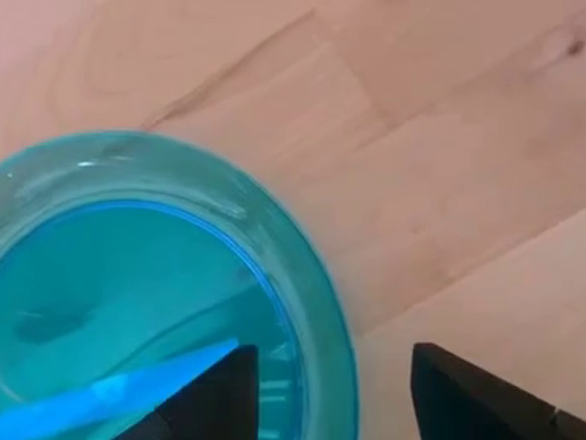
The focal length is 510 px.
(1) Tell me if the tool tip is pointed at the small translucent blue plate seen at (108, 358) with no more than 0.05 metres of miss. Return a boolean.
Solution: False
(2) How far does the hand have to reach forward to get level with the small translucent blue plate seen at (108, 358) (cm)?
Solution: Around 4.9 centimetres.
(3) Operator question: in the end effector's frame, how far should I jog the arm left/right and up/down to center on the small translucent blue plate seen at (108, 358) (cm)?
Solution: 6.7 centimetres left, then 2.3 centimetres down.
